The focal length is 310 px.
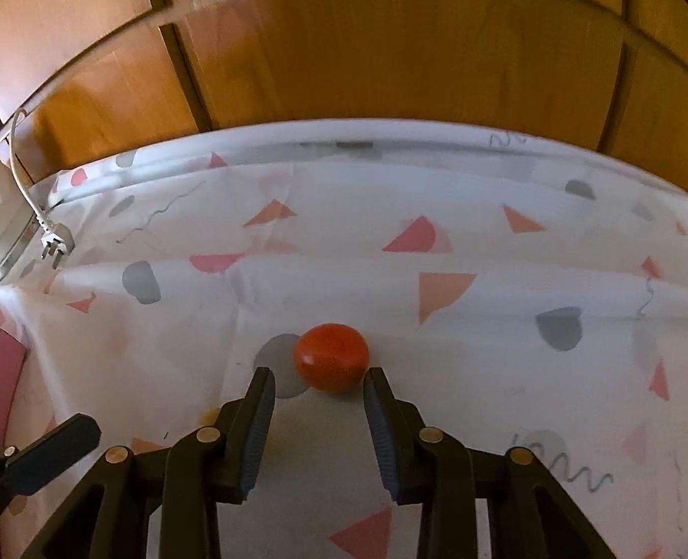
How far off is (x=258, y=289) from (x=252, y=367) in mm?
37

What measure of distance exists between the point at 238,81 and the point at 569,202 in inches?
10.98

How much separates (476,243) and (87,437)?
0.225 meters

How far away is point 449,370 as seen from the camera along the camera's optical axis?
0.419ft

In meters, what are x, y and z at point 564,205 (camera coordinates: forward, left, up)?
(0.177, -0.159, 0.053)

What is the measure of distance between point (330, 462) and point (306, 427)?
0.061 ft

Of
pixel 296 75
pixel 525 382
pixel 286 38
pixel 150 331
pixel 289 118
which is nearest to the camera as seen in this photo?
pixel 525 382

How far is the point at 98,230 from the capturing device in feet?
0.709

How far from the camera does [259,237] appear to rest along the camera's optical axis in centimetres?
18.5

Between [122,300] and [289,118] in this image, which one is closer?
[122,300]

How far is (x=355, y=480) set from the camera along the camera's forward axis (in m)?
0.104

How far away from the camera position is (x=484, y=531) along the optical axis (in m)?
0.082

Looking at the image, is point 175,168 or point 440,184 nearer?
point 440,184

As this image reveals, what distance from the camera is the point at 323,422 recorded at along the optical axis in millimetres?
120

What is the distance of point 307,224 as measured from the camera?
187mm

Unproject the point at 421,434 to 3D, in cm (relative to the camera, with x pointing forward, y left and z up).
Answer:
(7.8, -2.3, -4.3)

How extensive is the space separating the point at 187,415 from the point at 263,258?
8.3cm

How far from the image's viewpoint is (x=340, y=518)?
94 millimetres

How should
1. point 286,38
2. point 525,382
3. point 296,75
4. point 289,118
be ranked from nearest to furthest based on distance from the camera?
1. point 525,382
2. point 286,38
3. point 296,75
4. point 289,118

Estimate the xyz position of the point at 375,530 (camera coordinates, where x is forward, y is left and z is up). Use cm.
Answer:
(9.0, -1.4, -9.6)

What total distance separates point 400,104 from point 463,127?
5.4cm

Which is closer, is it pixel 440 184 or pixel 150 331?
pixel 150 331

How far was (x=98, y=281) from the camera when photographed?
6.28 inches
